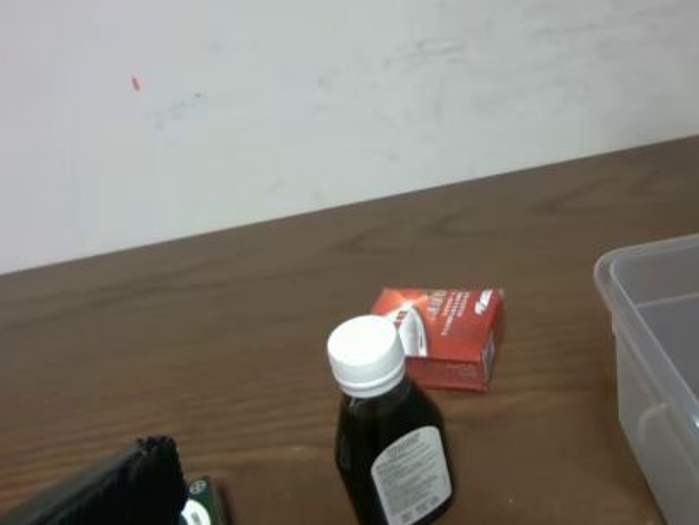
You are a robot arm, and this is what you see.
Prompt: Give the depth of pixel 640,127 relative to the camera. In mm, please. Digits only.
Response: 564

Prompt: How much distance separates the camera from pixel 258,154? In mm, please. Digits only.
Response: 590

Prompt: Verify: pixel 568,508 has smaller depth from the camera than pixel 79,411. Answer yes or no.
Response: Yes

Prompt: Distance of pixel 110,315 from the lens? In mm, please. Digits only.
Response: 532

Prompt: Need depth of pixel 111,14 from the camera. In mm, please. Digits only.
Response: 528

